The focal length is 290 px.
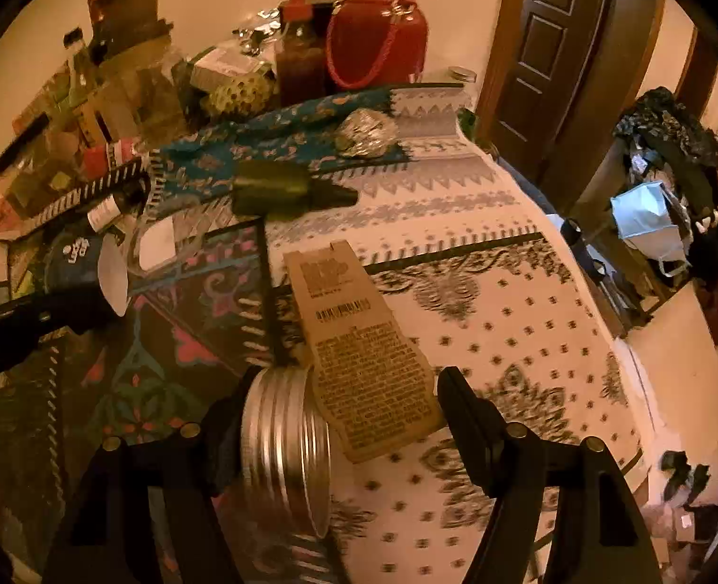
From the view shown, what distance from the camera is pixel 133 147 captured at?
201 mm

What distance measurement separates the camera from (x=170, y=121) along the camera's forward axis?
238mm

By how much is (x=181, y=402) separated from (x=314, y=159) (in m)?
0.223

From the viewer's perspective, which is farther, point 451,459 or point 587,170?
point 587,170

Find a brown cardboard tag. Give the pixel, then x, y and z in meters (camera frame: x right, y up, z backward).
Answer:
[365,355], at (0.003, -0.027, -0.123)

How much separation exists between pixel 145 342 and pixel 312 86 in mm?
292

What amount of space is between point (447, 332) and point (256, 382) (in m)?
0.113

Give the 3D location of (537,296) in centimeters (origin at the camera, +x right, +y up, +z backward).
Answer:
(12.8, -0.3, -18.0)

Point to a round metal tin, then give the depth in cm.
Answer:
[285,450], 8.0 cm

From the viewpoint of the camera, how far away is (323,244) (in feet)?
0.643

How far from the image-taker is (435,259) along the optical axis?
0.192 meters

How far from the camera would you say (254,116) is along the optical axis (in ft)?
0.855

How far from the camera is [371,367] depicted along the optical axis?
0.394ft

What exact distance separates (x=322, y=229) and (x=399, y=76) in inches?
7.34

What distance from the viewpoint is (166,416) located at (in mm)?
133

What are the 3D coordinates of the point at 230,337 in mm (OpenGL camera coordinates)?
(-76, -27, -160)

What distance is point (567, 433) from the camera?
131mm

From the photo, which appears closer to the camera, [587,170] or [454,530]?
[454,530]

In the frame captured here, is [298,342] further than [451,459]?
Yes
